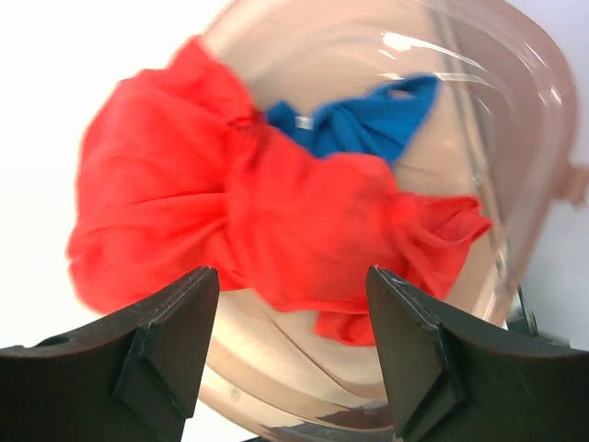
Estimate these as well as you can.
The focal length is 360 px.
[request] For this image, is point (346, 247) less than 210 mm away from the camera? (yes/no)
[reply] no
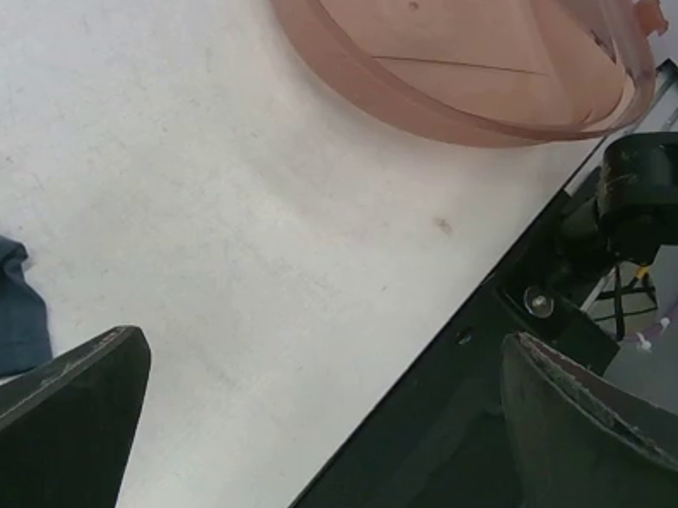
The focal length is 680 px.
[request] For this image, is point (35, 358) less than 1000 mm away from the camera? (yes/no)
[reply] yes
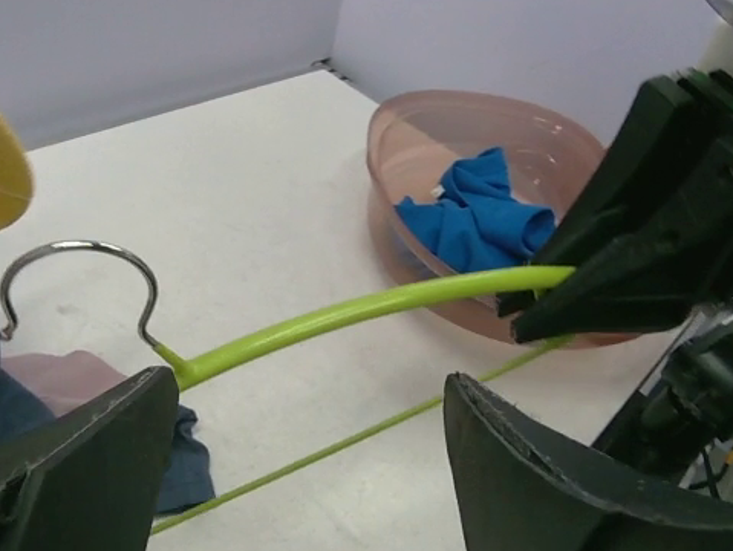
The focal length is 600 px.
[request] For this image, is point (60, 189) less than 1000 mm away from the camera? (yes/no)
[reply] yes
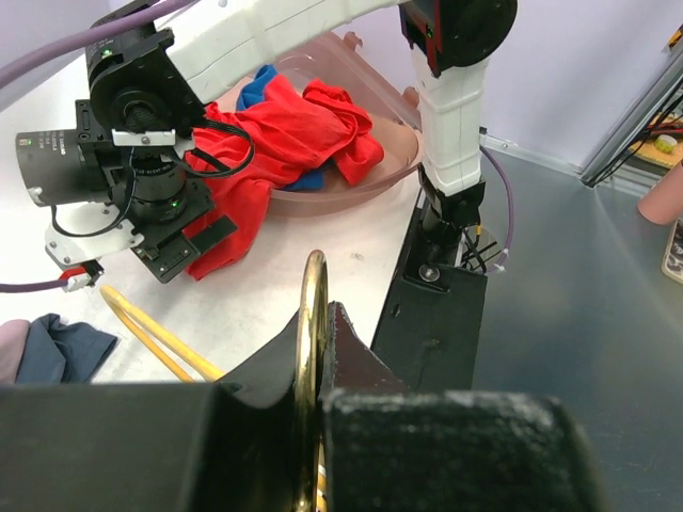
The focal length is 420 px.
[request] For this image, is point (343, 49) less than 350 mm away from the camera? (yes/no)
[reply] no
